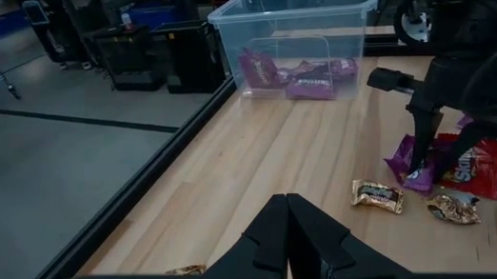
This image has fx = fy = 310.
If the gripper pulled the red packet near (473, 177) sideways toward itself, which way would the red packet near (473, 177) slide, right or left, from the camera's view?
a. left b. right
a
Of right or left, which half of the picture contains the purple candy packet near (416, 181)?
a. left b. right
b
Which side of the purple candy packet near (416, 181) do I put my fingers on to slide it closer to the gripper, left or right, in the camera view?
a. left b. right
b
